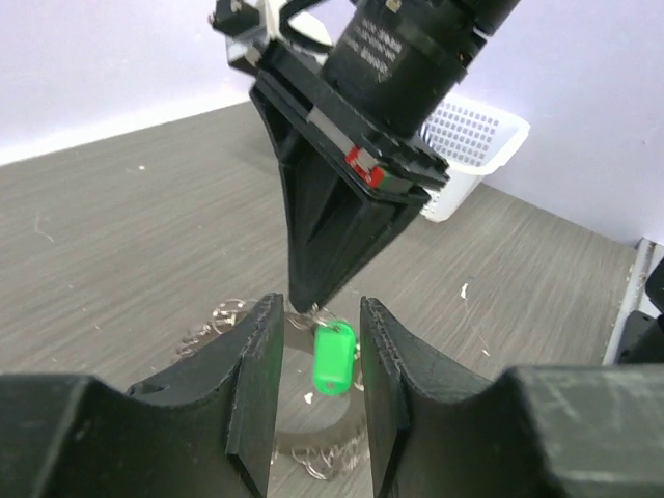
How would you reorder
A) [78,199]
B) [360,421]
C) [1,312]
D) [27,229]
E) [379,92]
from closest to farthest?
[379,92], [360,421], [1,312], [27,229], [78,199]

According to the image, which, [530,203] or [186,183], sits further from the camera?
[530,203]

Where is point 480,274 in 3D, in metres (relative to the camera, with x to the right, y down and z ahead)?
(0.179, 0.031, 0.539)

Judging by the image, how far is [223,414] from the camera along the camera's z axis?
0.07 m

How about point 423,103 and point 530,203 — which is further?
point 530,203

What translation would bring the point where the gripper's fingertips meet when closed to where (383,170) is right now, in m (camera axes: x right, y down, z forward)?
(0.025, -0.051, 0.035)

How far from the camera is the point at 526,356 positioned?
44.3 cm

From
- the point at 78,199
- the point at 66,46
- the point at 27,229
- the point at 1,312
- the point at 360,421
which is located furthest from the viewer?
the point at 66,46

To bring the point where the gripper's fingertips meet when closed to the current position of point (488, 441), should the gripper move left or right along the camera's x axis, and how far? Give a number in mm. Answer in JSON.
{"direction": "right", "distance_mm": 18}

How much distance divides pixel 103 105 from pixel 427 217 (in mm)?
514

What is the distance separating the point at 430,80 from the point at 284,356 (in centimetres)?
28.1

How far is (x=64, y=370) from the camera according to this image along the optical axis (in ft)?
1.16

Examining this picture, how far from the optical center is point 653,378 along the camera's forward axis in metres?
0.03

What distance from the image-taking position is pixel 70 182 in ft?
1.85

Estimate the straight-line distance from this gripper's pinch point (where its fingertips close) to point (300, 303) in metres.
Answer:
0.09

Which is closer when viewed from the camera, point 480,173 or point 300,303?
point 300,303

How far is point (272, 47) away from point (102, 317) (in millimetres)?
309

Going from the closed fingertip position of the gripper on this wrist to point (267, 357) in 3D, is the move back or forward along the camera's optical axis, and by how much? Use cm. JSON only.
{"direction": "back", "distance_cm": 4.4}

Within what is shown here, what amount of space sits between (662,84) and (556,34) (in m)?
0.15

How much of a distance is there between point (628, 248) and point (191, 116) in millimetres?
720

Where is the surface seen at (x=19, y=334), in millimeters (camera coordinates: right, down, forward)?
(-266, 73, 374)

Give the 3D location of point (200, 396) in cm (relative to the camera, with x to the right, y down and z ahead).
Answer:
(-1.9, 2.1, 6.4)

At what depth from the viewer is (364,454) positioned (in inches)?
13.26

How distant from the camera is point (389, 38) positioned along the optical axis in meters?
0.18

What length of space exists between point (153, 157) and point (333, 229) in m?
0.52

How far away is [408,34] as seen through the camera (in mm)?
180

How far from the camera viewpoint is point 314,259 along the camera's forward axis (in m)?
0.23
